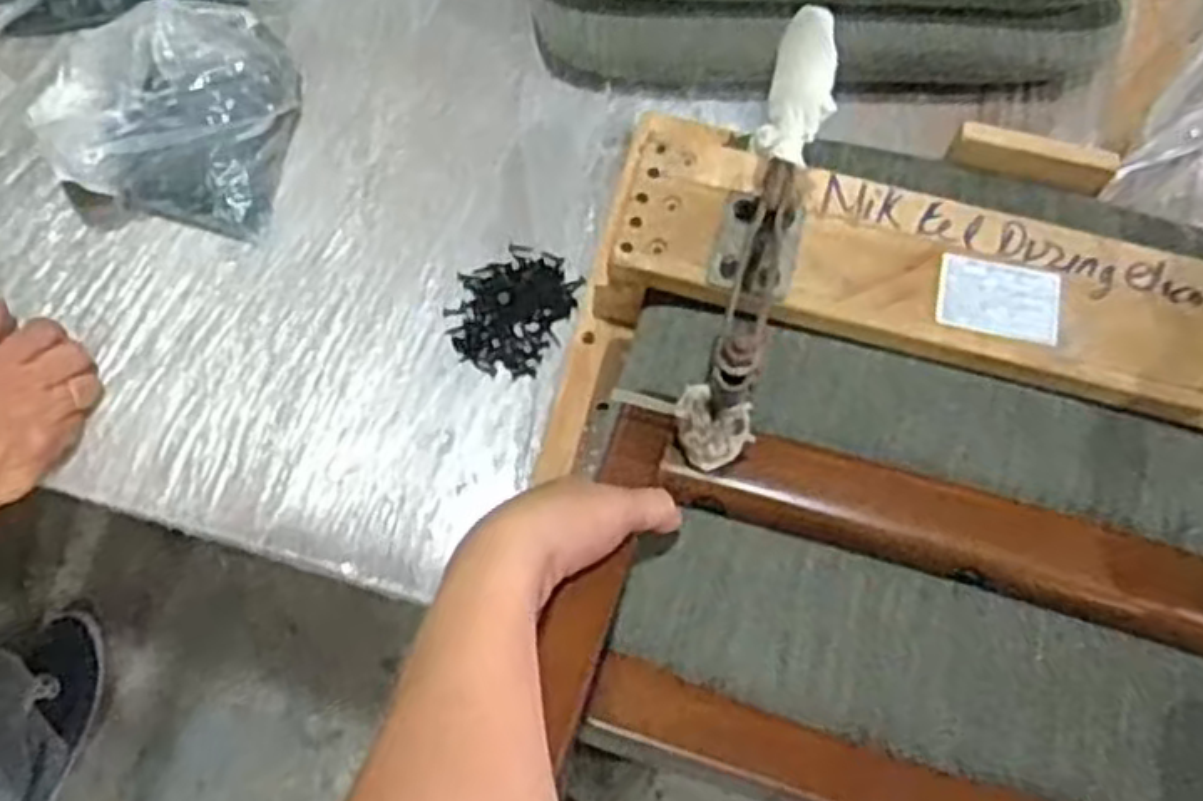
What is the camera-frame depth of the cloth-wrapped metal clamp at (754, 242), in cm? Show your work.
Edge pixels: (819, 7), (701, 475)
Real span across the line of sight ≈ 27.9 cm
Apparent span = √((819 - 701)² + (475 - 7)²) = 483 px
Focal length ≈ 1080 px
Distance from the camera = focal length × real span / apparent span = 1080 × 27.9 / 483 = 62.4 cm
